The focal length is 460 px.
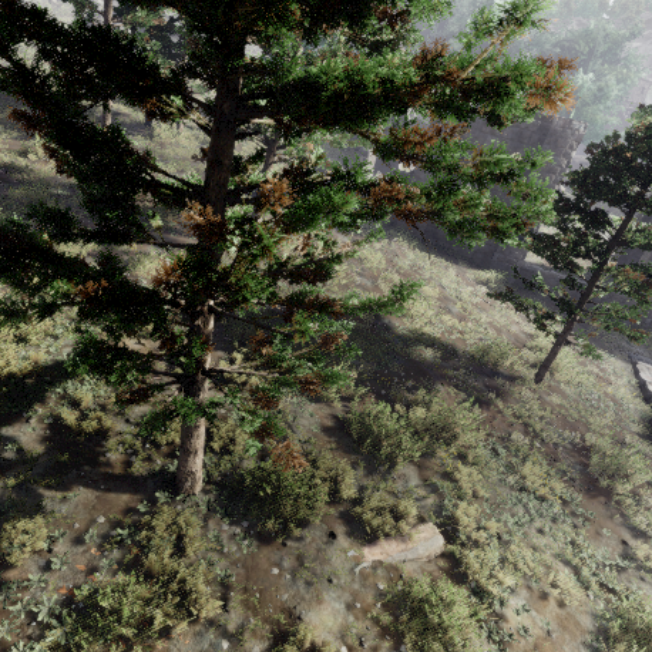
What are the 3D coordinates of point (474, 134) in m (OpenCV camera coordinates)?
(6.36, -8.08, 20.49)

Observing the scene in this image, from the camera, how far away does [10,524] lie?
5.73 m

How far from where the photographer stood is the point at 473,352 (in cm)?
1401

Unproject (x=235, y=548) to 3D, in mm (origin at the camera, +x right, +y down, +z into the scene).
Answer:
(-1339, 3311, 6437)

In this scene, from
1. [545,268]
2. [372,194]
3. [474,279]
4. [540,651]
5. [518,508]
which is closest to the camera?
[372,194]

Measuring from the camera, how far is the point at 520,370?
1404 cm

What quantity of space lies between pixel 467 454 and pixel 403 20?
25.5 feet

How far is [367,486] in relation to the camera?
8171 millimetres

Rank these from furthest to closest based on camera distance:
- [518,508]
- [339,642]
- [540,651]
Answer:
[518,508] > [540,651] > [339,642]

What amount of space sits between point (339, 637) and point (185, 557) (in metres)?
2.38

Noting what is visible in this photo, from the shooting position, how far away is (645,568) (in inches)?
339

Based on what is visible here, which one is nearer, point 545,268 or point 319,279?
point 319,279

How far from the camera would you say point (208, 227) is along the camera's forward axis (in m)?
3.03

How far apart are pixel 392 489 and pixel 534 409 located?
5887 mm

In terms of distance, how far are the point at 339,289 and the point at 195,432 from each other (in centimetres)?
935

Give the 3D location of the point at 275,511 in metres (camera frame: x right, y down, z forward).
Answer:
(-0.80, 2.96, 6.95)

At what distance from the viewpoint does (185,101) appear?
5.87 m

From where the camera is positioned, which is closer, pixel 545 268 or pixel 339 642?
pixel 339 642

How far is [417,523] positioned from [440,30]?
74426mm

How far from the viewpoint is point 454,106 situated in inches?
148

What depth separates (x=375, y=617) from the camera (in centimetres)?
607

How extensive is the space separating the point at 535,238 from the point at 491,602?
27.9 feet

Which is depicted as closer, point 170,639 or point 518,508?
point 170,639
